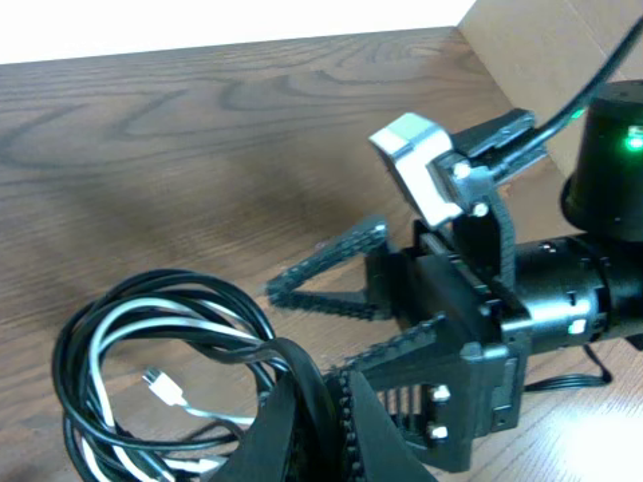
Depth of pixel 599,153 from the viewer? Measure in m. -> 0.180 m
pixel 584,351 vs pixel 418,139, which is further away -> Pixel 584,351
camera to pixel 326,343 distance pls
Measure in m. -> 0.457 m
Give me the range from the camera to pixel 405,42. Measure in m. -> 0.759 m
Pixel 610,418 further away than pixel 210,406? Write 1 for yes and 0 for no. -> 1
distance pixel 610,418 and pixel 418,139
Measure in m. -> 0.611 m
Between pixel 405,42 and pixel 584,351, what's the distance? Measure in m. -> 0.574 m
